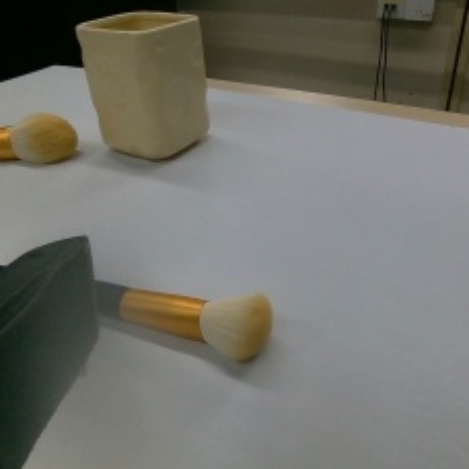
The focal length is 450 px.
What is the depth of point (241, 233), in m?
0.295
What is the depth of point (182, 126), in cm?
38.6
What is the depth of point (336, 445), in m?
0.173
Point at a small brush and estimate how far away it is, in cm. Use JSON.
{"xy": [40, 140], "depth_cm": 38.0}
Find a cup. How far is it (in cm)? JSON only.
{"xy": [142, 56], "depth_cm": 33.5}
